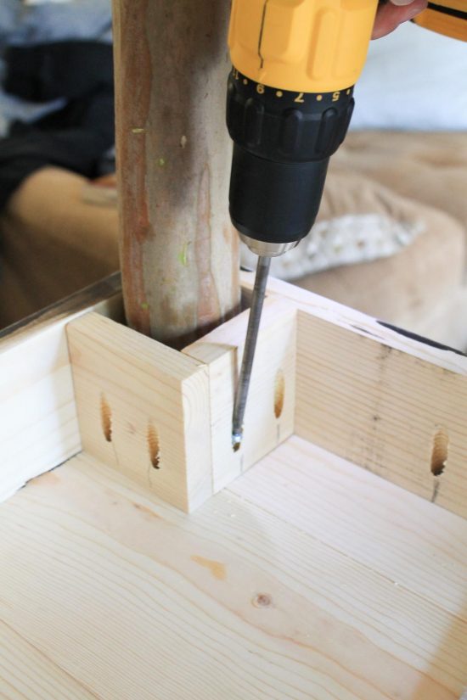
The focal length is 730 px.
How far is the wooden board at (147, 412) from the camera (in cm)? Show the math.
Edges: (71, 322), (197, 507)
Real span ~ 17.0 cm
Span in pixels = sqrt((197 - 71)**2 + (507 - 322)**2) = 224 px
Depth = focal length * real span / span in pixels = 730 * 17.0 / 224 = 55.4 cm
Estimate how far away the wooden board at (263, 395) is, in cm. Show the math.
Edges: (285, 299), (214, 493)
Real span ~ 16.3 cm
Span in pixels = sqrt((285 - 214)**2 + (493 - 299)**2) = 207 px
Depth = focal length * real span / span in pixels = 730 * 16.3 / 207 = 57.5 cm
